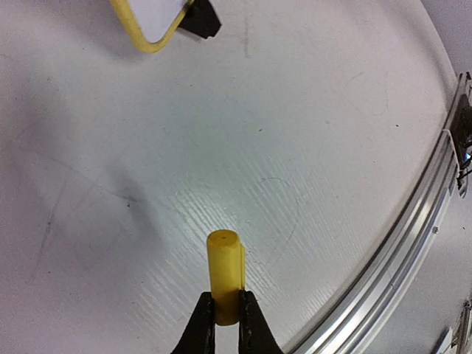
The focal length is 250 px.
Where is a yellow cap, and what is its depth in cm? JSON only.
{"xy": [226, 256], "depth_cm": 7.6}
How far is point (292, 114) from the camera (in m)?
0.20
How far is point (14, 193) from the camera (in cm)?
11.7
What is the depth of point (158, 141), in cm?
15.5
